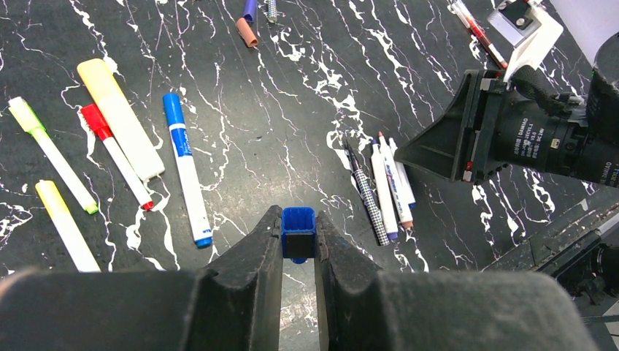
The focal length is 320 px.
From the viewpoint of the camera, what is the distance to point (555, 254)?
0.403 metres

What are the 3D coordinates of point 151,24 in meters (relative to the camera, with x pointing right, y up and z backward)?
(-0.157, 0.159, -0.322)

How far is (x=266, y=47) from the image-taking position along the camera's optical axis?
14.05 inches

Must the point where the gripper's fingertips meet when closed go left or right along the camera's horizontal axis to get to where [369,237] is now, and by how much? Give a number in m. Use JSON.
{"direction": "right", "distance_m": 0.072}

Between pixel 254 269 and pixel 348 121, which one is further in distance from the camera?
pixel 348 121

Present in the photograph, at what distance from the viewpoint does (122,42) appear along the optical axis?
0.308 metres

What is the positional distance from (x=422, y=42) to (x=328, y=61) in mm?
155

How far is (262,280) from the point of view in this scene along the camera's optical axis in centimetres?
6.9

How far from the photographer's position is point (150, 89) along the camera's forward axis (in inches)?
11.96

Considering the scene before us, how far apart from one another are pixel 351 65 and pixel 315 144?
120mm

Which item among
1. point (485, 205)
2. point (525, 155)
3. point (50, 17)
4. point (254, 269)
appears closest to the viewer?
point (254, 269)

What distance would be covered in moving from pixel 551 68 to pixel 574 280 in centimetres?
33.5

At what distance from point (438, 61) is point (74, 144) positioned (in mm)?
439

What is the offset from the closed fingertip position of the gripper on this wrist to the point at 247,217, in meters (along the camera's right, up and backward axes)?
(-0.051, -0.019, -0.150)

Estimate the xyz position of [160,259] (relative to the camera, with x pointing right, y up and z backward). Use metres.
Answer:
(-0.122, -0.069, -0.268)

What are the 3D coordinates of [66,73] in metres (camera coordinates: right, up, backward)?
(-0.217, 0.096, -0.285)

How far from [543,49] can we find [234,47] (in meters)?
0.286

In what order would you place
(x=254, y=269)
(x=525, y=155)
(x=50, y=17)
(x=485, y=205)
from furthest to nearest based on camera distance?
1. (x=485, y=205)
2. (x=50, y=17)
3. (x=525, y=155)
4. (x=254, y=269)

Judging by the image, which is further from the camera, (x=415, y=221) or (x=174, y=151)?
(x=415, y=221)

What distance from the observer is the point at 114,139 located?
0.907ft

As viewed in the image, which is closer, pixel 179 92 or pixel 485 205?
pixel 179 92

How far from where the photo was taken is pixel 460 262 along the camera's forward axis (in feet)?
1.172

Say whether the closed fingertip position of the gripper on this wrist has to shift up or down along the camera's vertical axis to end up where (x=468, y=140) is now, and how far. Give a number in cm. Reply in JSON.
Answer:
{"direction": "up", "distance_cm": 5.2}

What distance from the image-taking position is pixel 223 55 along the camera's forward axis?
1.106ft

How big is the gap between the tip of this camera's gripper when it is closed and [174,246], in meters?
0.172

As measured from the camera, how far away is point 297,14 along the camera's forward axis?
0.383 metres

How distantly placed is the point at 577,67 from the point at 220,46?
59.0 centimetres
